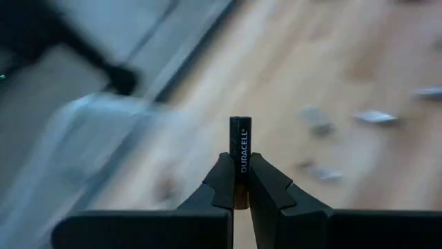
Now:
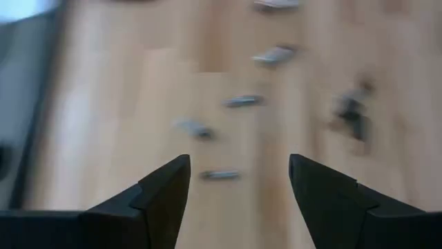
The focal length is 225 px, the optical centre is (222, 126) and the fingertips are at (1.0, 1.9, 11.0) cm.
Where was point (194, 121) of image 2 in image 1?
[319, 115]
